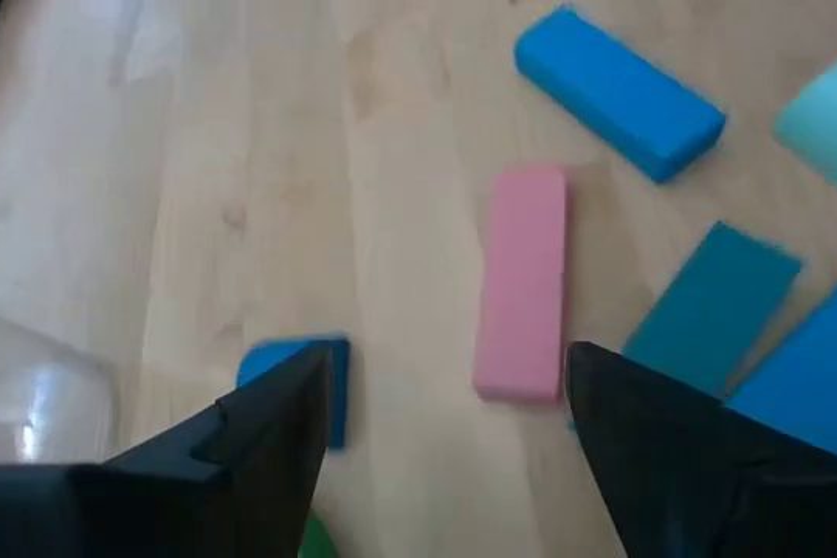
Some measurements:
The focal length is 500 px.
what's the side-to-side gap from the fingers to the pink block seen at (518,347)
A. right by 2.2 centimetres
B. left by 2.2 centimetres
A
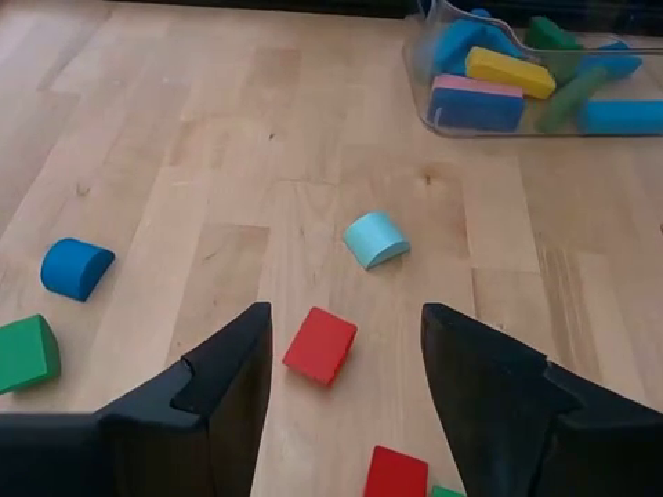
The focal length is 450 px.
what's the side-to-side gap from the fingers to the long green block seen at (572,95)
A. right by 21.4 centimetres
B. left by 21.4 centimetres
A
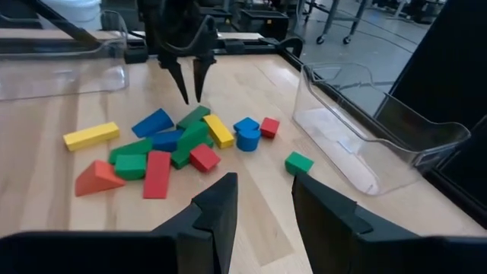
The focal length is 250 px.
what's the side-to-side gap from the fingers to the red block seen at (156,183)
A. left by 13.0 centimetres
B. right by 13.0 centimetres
A
